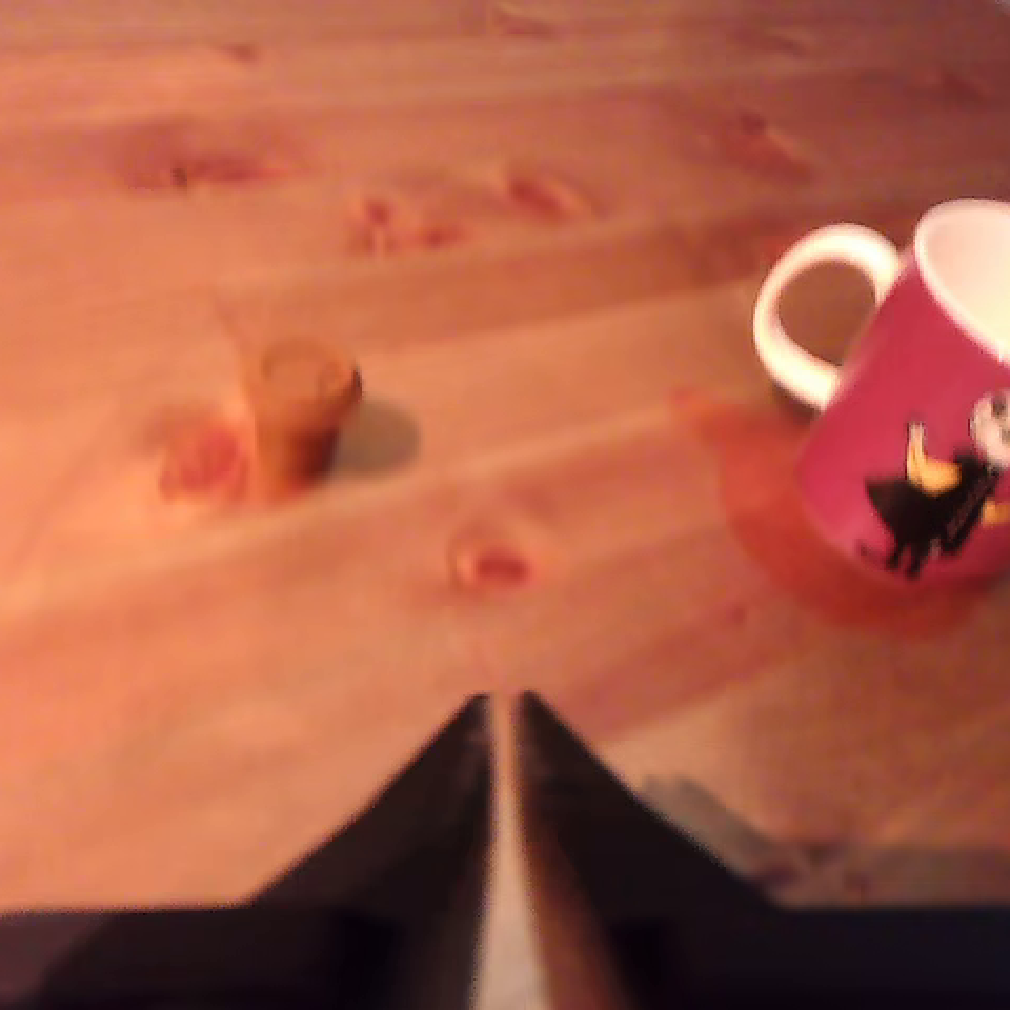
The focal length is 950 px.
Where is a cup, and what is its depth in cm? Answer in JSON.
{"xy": [962, 398], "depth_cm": 23.3}
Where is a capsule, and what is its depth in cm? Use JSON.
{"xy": [299, 411], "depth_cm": 23.4}
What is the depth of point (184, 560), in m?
0.234
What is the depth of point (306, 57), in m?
0.404
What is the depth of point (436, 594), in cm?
24.6
